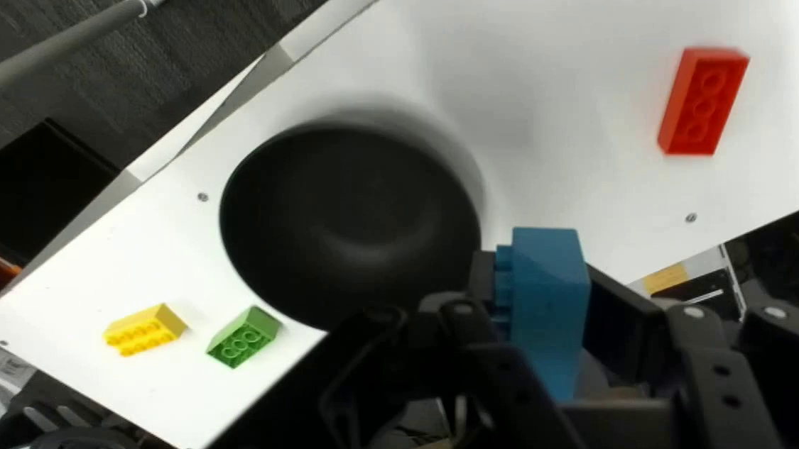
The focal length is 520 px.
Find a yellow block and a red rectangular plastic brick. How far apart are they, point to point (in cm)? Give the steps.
Yellow block: pixel (151, 327), depth ≈ 46.3 cm
Red rectangular plastic brick: pixel (713, 66), depth ≈ 30.8 cm
Gap across the image ≈ 45.1 cm
Depth gap = 46.3 - 30.8 = 15.5 cm
Distance = √(gap across the image² + depth gap²) = √(45.1² + 15.5²) = 47.7 cm
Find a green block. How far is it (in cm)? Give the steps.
Position in the image: (249, 332)
Edge pixels: (231, 322), (256, 353)
Apparent span = √((256 - 231)² + (353 - 322)²) = 40 px
True span ≈ 3.7 cm
Depth = focal length × true span / apparent span = 520 × 3.7 / 40 = 48.1 cm
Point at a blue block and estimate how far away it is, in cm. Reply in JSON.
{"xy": [542, 286], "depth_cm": 13.8}
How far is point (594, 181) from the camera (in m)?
0.38
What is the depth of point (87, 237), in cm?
42.8
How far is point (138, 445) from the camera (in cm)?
140.4
